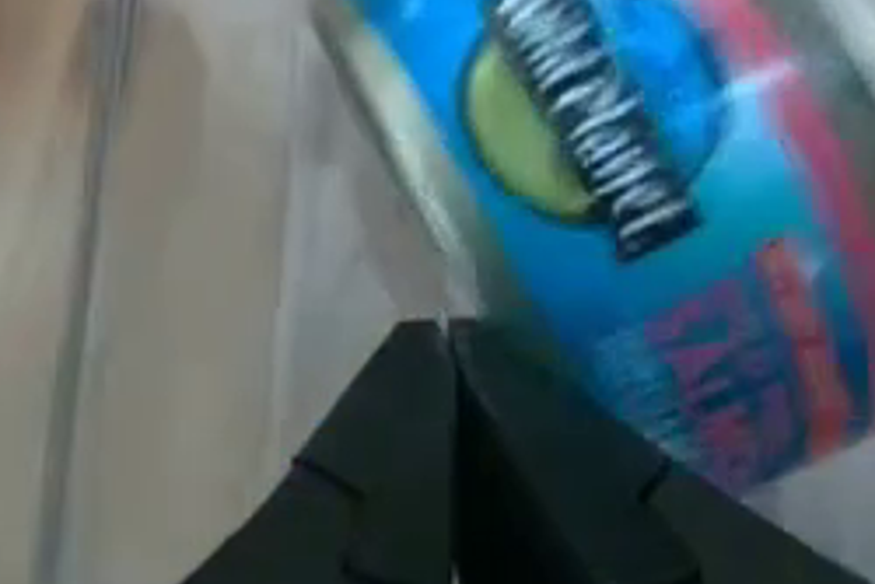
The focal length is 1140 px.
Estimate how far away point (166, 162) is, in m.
0.196
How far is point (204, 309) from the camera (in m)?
0.190
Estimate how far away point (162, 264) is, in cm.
19.2
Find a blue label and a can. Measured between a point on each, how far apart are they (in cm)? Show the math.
Blue label: at (621, 141), depth ≈ 10.9 cm
Can: at (610, 54), depth ≈ 11.0 cm
Difference across the image ≈ 0.9 cm
Depth difference = 11.0 − 10.9 = 0.1 cm
Distance = √(difference across the image² + depth difference²) = √(0.9² + 0.1²) = 0.9 cm
